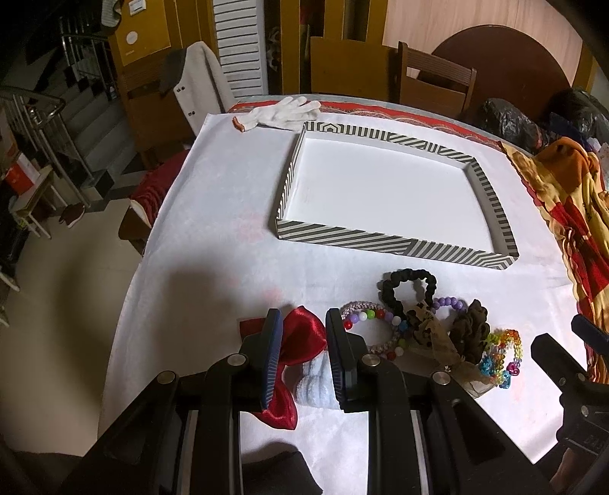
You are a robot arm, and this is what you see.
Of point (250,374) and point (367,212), point (250,374) is higher.
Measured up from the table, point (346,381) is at 14 centimeters.
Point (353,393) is 14 centimeters above the table.
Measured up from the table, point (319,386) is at 4 centimeters.
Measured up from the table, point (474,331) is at 2 centimeters.
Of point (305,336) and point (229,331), point (305,336) is higher.
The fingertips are 10 centimeters off the table.
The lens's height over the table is 23 centimeters.
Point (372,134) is 3 centimeters above the table.
